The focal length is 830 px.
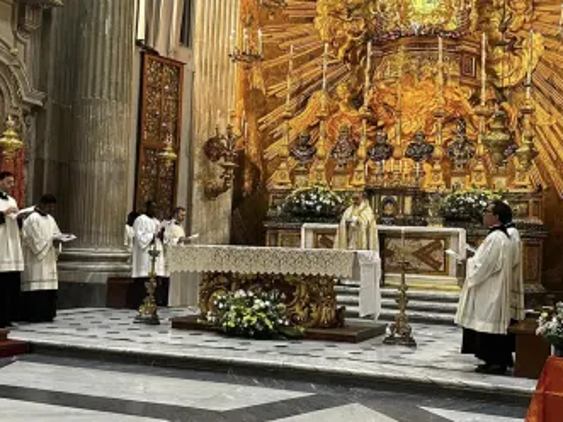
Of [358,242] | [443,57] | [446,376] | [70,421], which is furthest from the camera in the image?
[443,57]

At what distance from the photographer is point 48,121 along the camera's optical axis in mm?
13198

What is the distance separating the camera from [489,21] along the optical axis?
644 inches

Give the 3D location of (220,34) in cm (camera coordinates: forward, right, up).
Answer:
(1694, -124, 358)

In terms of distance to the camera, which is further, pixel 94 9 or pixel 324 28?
pixel 324 28

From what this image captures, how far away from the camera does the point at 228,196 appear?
16.7m

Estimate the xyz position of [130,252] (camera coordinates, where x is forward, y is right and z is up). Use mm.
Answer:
(13231, -2401, -664)

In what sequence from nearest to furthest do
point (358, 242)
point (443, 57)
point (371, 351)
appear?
point (371, 351) < point (358, 242) < point (443, 57)

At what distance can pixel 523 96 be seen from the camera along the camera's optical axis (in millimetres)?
15762

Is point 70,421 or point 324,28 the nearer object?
point 70,421

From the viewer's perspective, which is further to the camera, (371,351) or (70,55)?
(70,55)

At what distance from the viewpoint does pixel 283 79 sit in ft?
59.3

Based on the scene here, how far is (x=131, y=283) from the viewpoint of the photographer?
42.2 ft

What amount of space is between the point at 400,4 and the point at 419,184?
3956 mm

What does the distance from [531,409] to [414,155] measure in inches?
447

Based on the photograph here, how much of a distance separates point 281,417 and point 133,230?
7475 millimetres

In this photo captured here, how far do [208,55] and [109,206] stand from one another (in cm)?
501

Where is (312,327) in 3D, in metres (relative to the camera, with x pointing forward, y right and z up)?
(10.22, 0.38, -1.44)

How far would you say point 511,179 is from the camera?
48.8ft

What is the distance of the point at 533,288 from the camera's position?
527 inches

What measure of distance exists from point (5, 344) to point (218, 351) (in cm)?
216

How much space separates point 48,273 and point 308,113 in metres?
8.08

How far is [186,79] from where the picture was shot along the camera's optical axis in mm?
16294
